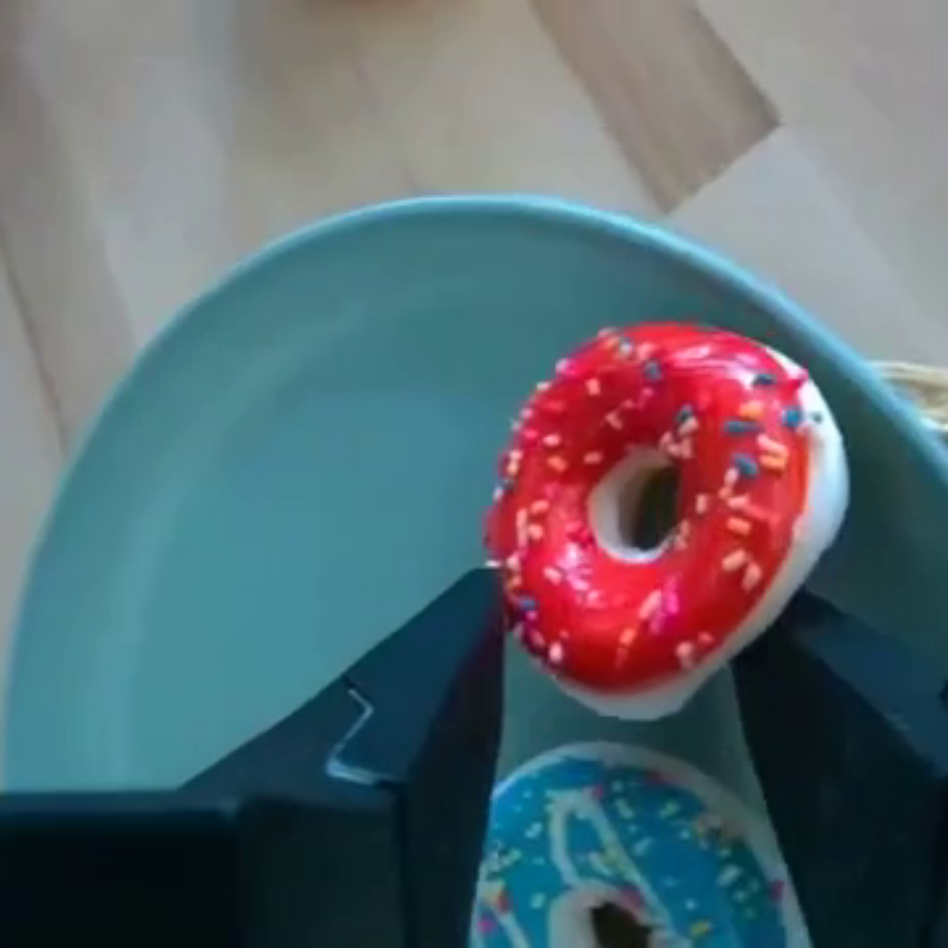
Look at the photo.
From the fingertips, the distance to the blue-iced donut at (596, 857) comes to 0.030 meters.
